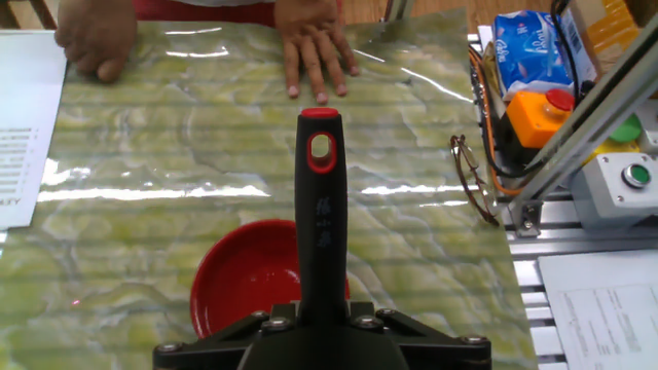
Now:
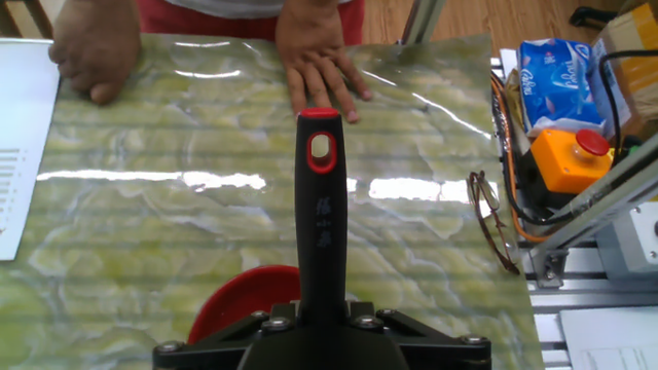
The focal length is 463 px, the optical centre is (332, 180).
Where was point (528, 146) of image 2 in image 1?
[504, 109]
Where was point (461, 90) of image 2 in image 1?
[441, 64]
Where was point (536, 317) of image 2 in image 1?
[515, 263]
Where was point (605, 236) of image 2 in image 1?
[578, 189]
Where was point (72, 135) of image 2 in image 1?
[79, 114]
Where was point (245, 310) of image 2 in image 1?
[244, 263]
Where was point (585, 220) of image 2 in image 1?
[553, 164]
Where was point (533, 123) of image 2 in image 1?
[507, 88]
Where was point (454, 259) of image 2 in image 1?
[438, 214]
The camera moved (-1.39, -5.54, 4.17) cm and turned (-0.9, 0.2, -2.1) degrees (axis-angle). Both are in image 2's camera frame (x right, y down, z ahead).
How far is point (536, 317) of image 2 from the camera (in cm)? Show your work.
Match in image 1: (515, 263)
Lens distortion: small
Without the rotation = (515, 263) rotated by (0.9, -0.2, 2.1) degrees = (510, 262)
Shift in y = 262 - 317 = -55 px
Pixels from centre = 262 - 180 = 82 px
Depth = (focal length × move down - pixels from centre × move ahead) / shift = (463 × (-5.54) - 82 × 4.17) / (-55) = (-2565.02 - 341.94) / (-55) = -2906.96 / (-55) = 52.9 cm
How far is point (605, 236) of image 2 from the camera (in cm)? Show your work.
Match in image 1: (578, 189)
Lens distortion: small
Without the rotation = (578, 189) rotated by (0.9, -0.2, 2.1) degrees = (575, 191)
Shift in y = 191 - 236 = -45 px
Pixels from centre = 191 - 180 = 11 px
Depth = (focal length × move down - pixels from centre × move ahead) / shift = (463 × (-5.54) - 11 × 4.17) / (-45) = (-2565.02 - 45.87) / (-45) = -2610.89 / (-45) = 58.0 cm
